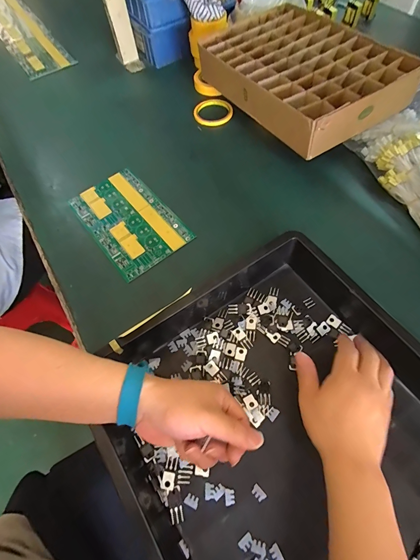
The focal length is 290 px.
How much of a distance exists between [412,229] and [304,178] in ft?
0.698

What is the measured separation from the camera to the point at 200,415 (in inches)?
10.98

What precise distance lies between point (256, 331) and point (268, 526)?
226 millimetres

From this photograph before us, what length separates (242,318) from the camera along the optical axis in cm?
43.6

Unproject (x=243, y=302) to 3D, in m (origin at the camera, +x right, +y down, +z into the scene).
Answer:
(0.052, 0.034, 0.447)

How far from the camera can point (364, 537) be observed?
225 mm

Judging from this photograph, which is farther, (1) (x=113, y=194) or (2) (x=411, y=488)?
(1) (x=113, y=194)

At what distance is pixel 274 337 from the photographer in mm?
419

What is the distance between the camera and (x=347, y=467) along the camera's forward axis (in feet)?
0.862

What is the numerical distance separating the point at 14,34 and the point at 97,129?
0.688 metres

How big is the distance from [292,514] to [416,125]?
26.22 inches

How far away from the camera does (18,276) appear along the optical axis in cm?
66.9

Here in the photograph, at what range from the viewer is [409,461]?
34.4 cm

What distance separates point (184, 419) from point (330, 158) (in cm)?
54.8

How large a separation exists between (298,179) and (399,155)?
0.572ft

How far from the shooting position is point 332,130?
0.487 metres

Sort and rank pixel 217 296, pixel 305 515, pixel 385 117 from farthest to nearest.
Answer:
1. pixel 385 117
2. pixel 217 296
3. pixel 305 515

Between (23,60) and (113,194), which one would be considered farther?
(23,60)

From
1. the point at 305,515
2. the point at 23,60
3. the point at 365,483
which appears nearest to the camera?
the point at 365,483

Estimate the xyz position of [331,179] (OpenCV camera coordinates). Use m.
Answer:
(0.239, -0.197, 0.563)

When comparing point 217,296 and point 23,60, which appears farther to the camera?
point 23,60

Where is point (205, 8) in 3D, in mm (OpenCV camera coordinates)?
(-12, -674, 713)

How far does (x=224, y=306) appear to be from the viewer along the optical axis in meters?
0.447
